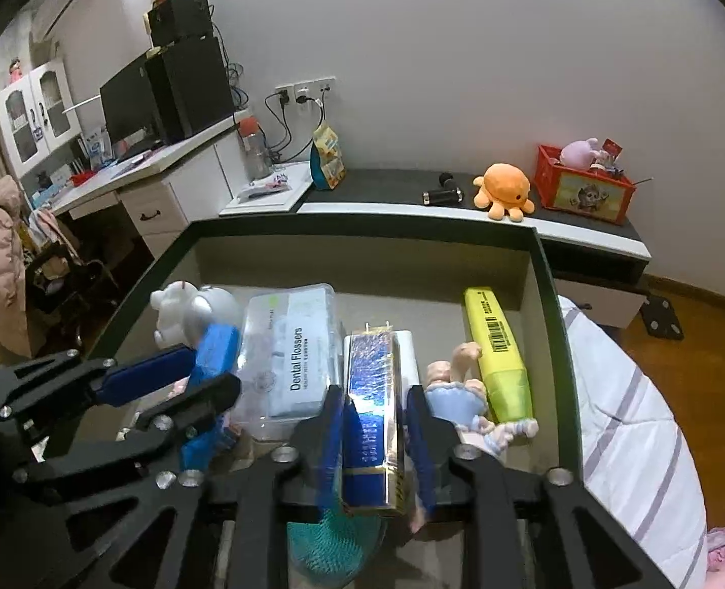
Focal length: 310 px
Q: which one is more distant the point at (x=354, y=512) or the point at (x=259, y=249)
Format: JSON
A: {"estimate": "point at (x=259, y=249)"}
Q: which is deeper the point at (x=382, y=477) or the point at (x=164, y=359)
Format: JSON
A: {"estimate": "point at (x=164, y=359)"}
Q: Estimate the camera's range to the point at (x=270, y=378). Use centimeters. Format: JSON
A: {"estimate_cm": 14.9}
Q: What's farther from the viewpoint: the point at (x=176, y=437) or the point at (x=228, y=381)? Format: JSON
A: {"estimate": "point at (x=228, y=381)"}
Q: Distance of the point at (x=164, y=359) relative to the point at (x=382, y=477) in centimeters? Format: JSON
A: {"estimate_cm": 10.8}
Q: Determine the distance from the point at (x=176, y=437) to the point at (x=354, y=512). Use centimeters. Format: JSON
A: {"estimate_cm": 6.4}
